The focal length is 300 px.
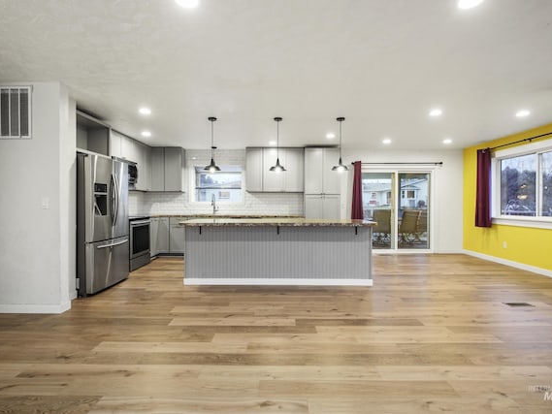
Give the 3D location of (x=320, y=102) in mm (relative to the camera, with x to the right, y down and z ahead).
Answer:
(544, -1278, 3606)

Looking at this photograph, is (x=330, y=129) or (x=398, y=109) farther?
(x=330, y=129)

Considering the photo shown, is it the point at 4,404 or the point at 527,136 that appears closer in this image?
the point at 4,404

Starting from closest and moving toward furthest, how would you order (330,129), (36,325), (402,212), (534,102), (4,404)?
1. (4,404)
2. (36,325)
3. (534,102)
4. (330,129)
5. (402,212)

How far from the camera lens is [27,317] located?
2.96 metres

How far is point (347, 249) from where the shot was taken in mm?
4138

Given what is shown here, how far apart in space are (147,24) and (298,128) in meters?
3.07

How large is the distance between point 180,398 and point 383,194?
608cm

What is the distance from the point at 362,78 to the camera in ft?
9.53

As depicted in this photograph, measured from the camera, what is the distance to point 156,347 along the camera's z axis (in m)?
2.34

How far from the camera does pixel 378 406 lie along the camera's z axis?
1664 millimetres

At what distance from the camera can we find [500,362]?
2.13 meters

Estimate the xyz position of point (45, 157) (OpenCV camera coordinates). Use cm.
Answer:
(-241, -52, 308)

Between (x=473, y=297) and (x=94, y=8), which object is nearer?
(x=94, y=8)

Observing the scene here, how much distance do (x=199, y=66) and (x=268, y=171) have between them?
3.74 m

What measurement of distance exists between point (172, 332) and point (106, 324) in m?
0.70

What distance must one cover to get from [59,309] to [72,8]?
2.80 m

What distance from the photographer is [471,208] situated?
6.47 meters

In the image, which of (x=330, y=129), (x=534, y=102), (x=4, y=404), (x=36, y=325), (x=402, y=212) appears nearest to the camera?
(x=4, y=404)

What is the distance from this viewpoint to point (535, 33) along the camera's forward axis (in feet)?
7.02

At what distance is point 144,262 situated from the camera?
549 centimetres

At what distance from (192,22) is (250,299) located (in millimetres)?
2836

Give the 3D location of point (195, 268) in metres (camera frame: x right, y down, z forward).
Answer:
(-1.14, 0.87, 4.19)
